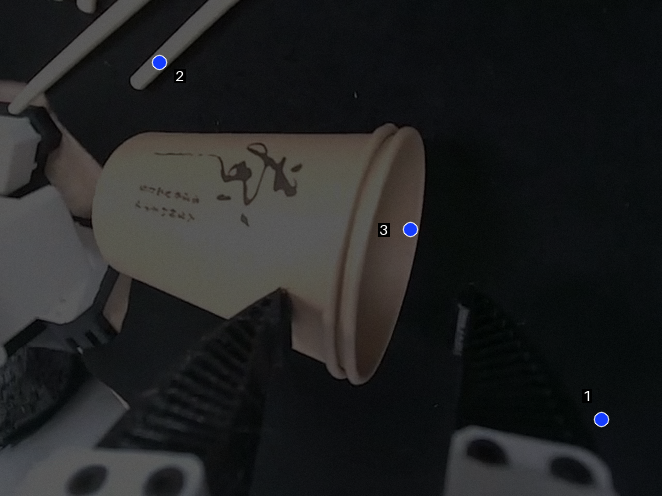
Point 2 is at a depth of 16.9 cm.
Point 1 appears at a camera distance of 19.8 cm.
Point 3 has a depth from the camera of 17.0 cm.
